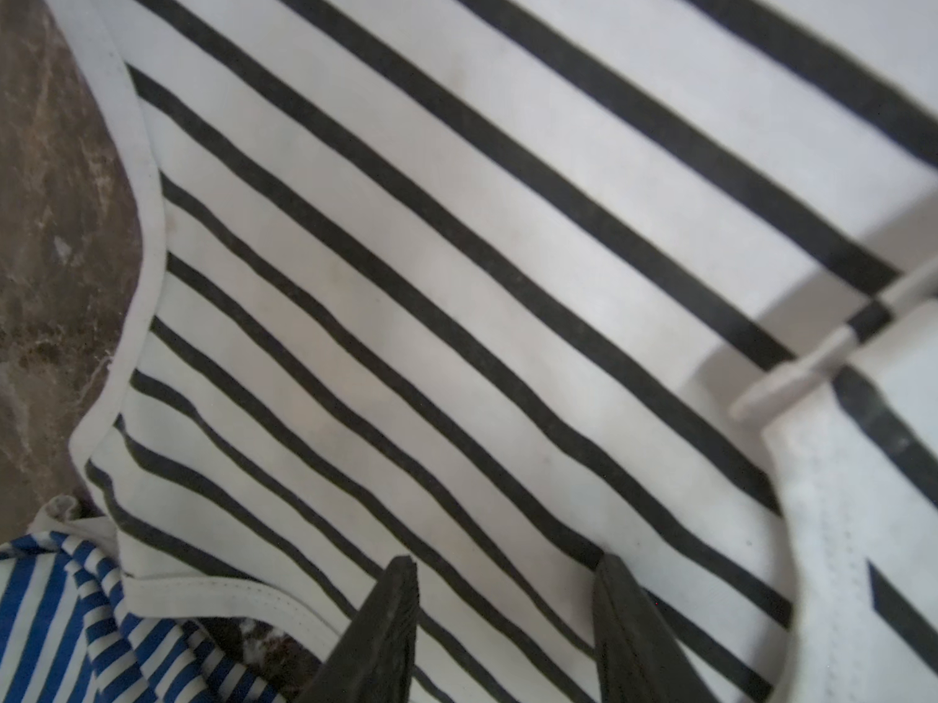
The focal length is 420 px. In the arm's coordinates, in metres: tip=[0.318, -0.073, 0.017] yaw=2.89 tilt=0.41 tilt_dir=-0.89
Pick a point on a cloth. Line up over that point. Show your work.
Cloth: pixel (513, 203)
Going straight down, the gripper lands at: (516, 552)
Gap right in the image ≈ 0.000 m
Gap up in the image ≈ 0.076 m
Image right, in the arm's axes = (cos(yaw), sin(yaw)) = (cos(2.89), sin(2.89)) = (-0.969, 0.249)
Image up, in the arm's axes = (-sin(yaw), cos(yaw)) = (-0.249, -0.969)
Move = gap right · image right + gap up · image up = 0.000 · (-0.969, 0.249) + 0.076 · (-0.249, -0.969) = (-0.019, -0.074) m
Goal = tip + move = (0.318, -0.073) + (-0.019, -0.074) = (0.299, -0.147) m
Length of the move = √((-0.019)² + (-0.074)²) = 0.076 m
Already lined up (within 0.02 m)? 0.076 ≥ 0.02, so no
